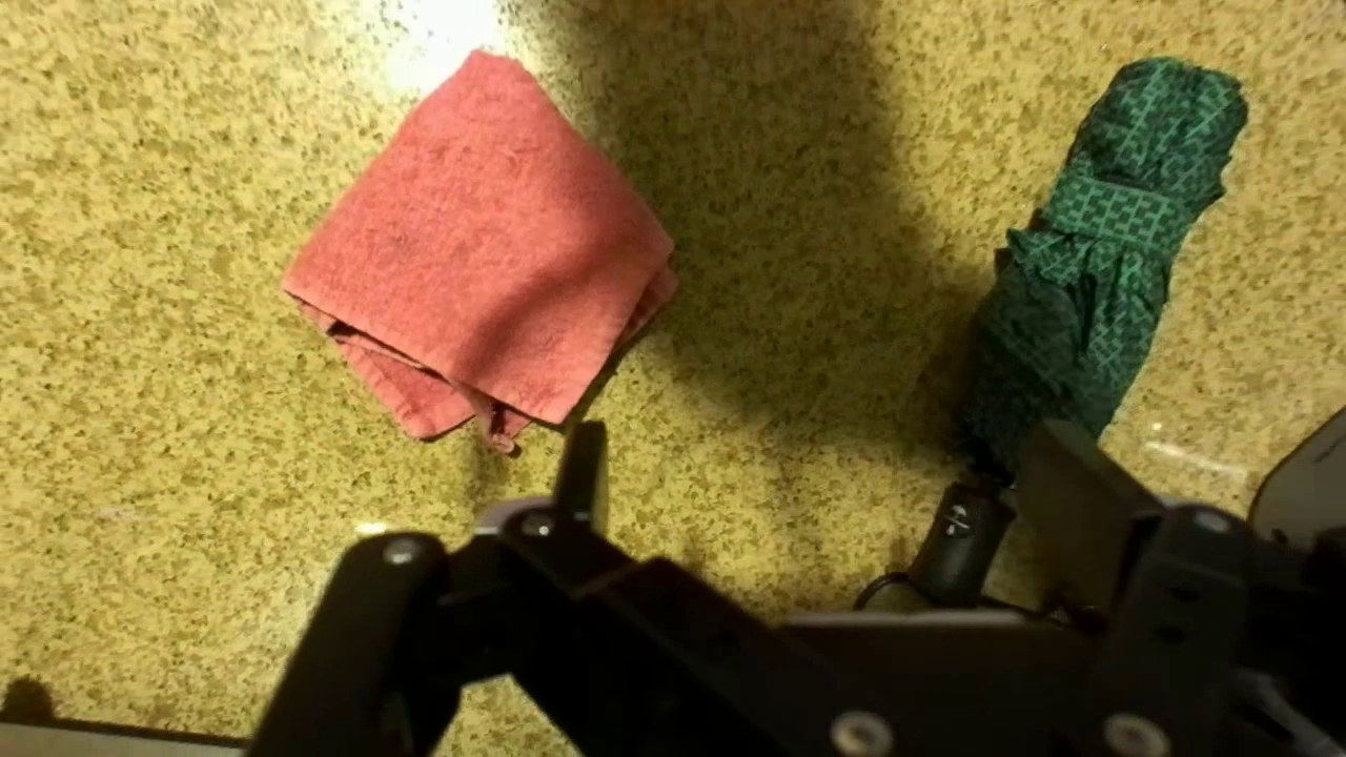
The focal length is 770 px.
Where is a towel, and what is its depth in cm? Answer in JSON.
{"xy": [484, 246], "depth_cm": 34.5}
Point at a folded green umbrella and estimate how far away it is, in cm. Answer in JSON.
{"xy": [1114, 242], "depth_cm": 35.1}
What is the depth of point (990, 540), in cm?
38.8
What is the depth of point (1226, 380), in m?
0.42
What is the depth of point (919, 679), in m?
0.09
